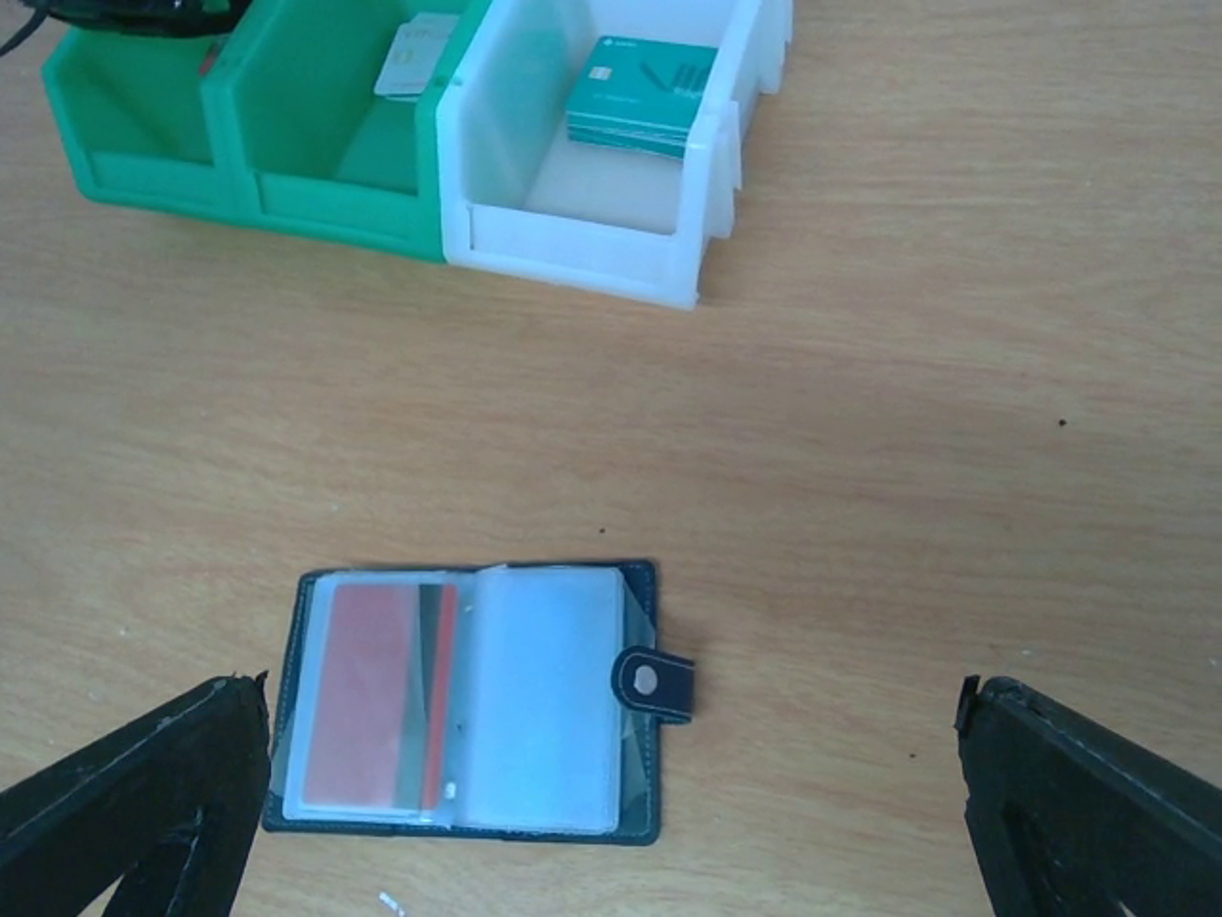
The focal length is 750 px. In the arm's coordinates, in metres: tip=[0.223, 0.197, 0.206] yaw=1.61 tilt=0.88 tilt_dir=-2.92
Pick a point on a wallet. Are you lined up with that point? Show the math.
Wallet: at (464, 702)
Where the gripper would land if lowered vertically: (726, 756)
Error right in the image ≈ -0.098 m
Error up in the image ≈ 0.020 m
Image right, in the arm's axes = (cos(yaw), sin(yaw)) = (cos(1.61), sin(1.61)) = (-0.039, 0.999)
Image up, in the arm's axes = (-sin(yaw), cos(yaw)) = (-0.999, -0.039)
Move = error right × image right + error up × image up = -0.098 × (-0.039, 0.999) + 0.020 × (-0.999, -0.039) = (-0.016, -0.099) m
New position = tip + move = (0.223, 0.197) + (-0.016, -0.099) = (0.207, 0.098) m
Length of the move = √((-0.016)² + (-0.099)²) = 0.100 m
Lined up (within 0.02 m)? 0.100 ≥ 0.02, so no
